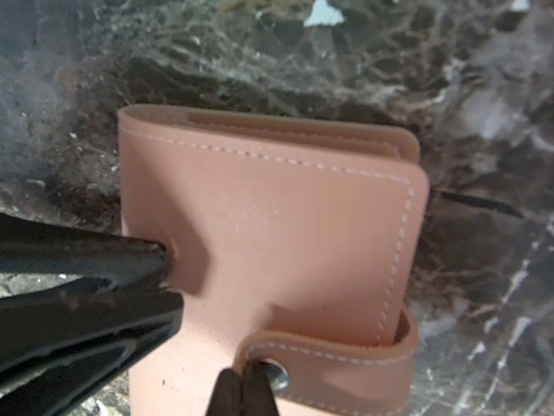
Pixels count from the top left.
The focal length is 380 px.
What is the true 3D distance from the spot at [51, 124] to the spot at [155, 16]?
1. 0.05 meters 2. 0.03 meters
1
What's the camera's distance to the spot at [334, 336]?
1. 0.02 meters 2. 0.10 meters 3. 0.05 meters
2
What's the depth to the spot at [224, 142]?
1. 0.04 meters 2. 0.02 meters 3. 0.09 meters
3
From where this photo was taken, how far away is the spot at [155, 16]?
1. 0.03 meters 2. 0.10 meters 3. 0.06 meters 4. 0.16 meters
2
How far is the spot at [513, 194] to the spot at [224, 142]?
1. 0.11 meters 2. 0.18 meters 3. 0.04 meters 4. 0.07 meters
4
